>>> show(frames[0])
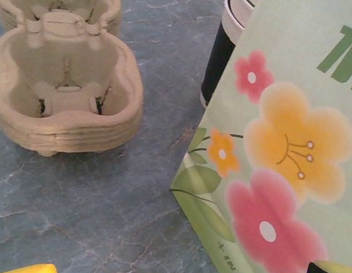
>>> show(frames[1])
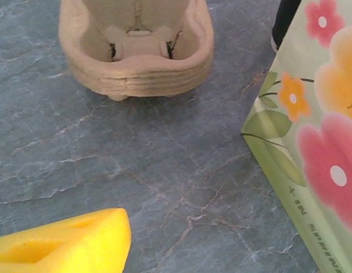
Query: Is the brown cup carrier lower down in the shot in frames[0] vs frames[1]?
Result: Yes.
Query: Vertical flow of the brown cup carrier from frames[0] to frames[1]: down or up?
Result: Up.
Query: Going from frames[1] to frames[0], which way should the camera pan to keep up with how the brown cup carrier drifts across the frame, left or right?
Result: Left.
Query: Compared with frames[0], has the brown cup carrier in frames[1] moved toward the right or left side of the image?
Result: Right.
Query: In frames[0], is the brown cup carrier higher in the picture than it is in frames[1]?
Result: No.
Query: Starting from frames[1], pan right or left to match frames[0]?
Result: Right.
